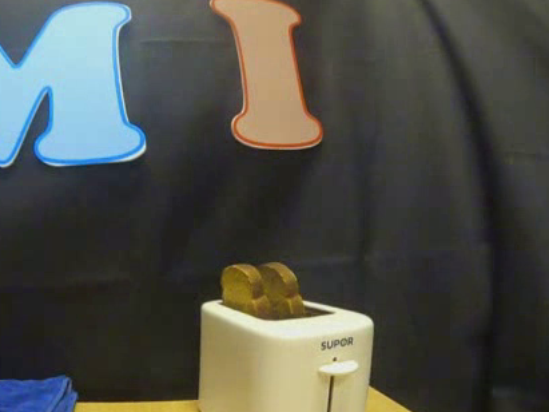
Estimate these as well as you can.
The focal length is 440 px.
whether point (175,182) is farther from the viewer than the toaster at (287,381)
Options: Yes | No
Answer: Yes
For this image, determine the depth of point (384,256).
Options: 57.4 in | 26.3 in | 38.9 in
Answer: 26.3 in
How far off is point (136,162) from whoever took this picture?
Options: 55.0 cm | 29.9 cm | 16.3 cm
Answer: 55.0 cm
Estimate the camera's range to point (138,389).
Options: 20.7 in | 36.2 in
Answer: 20.7 in
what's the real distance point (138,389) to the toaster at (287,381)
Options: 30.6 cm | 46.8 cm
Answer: 30.6 cm
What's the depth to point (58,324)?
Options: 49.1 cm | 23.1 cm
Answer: 49.1 cm
